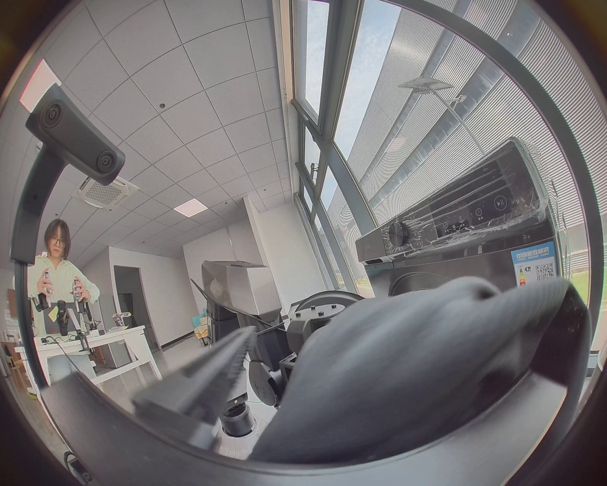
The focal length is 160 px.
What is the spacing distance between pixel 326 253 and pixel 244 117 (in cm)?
346.8

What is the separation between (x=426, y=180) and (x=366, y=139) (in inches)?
25.82

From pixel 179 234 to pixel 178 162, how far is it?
2.808 m

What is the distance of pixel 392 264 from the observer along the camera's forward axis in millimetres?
428

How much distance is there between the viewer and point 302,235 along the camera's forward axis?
4841mm

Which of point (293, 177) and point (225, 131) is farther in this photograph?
point (293, 177)

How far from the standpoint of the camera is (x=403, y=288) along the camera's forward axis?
0.418 m

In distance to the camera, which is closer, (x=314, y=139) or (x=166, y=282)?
(x=314, y=139)

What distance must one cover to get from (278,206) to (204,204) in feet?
7.372

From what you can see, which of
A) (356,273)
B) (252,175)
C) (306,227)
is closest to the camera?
(356,273)

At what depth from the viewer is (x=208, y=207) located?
363.0 cm

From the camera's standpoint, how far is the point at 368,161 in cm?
126.0

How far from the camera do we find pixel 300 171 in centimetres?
334.0

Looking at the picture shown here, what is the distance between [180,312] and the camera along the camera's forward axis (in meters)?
4.627

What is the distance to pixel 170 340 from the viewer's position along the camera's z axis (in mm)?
3786

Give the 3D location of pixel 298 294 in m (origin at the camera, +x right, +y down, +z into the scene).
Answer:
(-0.133, 1.454, 4.489)

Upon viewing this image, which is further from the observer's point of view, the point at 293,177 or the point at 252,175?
the point at 293,177

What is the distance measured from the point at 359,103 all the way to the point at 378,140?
35.3cm

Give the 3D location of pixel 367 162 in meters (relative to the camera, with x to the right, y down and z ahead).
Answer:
(0.560, -0.694, 1.281)

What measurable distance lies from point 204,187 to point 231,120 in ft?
5.212

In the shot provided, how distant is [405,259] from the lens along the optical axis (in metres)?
0.365

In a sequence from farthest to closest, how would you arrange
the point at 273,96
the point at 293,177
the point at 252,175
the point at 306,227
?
the point at 306,227 → the point at 293,177 → the point at 252,175 → the point at 273,96

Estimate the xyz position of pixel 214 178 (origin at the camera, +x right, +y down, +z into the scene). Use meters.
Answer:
(-1.706, -1.230, 2.834)
